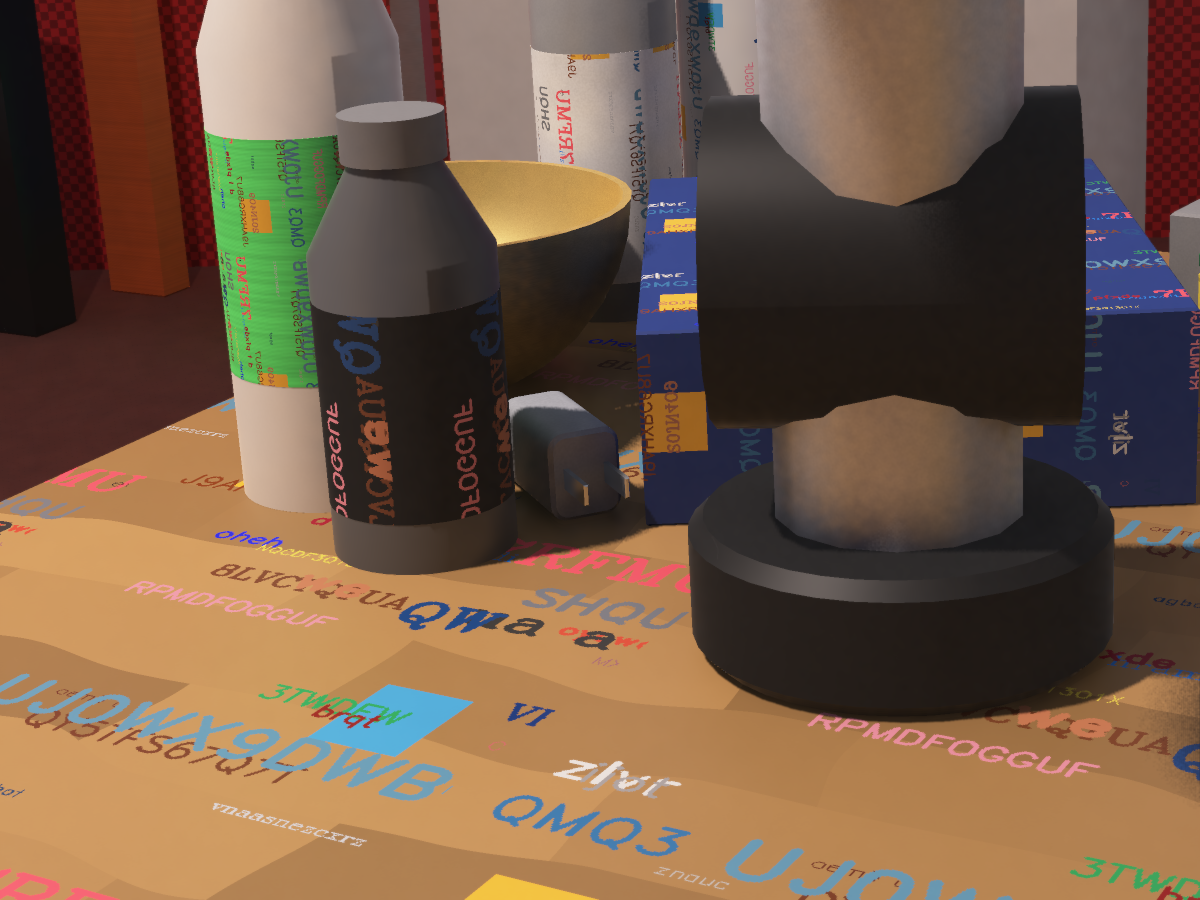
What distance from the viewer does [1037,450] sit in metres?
0.70

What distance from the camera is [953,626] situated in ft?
1.86

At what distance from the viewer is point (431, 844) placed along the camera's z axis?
1.745 feet

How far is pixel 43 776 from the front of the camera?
0.57 metres

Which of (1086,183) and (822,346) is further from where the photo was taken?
(1086,183)

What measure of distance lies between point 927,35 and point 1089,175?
321 mm

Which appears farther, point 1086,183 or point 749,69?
point 749,69

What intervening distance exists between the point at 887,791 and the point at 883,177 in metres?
0.14

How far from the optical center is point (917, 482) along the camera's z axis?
58.0 cm

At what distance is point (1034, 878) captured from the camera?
0.50m

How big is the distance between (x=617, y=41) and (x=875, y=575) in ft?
1.20

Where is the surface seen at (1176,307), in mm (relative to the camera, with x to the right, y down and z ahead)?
(162, -40, 684)

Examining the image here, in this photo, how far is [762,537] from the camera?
0.60 m

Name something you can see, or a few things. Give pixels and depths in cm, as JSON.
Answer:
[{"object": "bottle", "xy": [410, 353], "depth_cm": 66.4}]

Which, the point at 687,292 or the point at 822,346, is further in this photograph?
the point at 687,292

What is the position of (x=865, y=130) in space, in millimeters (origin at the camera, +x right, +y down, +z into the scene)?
(60, -72, 549)

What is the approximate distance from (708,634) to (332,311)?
0.477 ft

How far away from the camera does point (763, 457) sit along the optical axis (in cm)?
70.2
